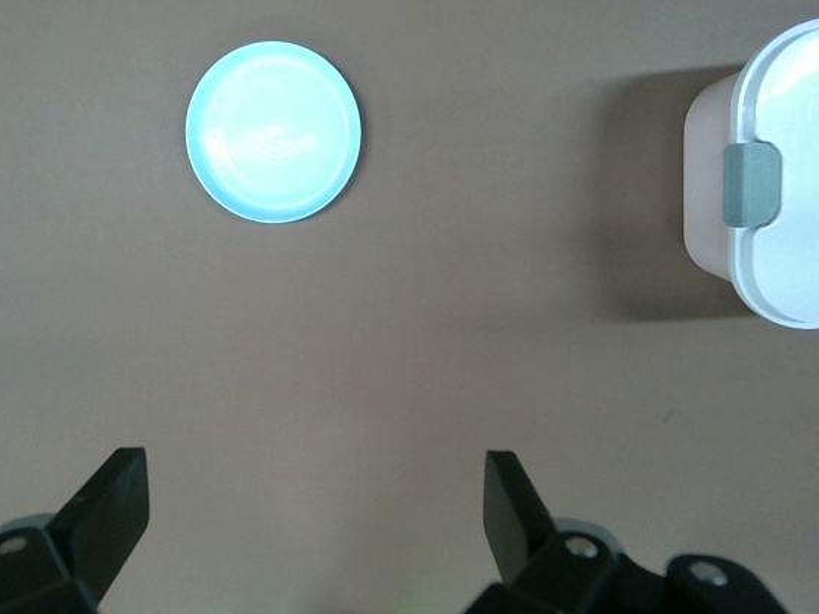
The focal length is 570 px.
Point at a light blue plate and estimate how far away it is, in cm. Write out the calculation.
Position in the image: (273, 118)
Opposite edges: (273, 42), (273, 222)
Apparent size = 222 − 42 = 180 px
Physical size ≈ 18.4 cm
Depth = focal length × physical size / apparent size = 570 × 18.4 / 180 = 58.3 cm
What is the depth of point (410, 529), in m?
0.670
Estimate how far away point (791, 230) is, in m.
0.441
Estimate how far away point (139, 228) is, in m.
0.636
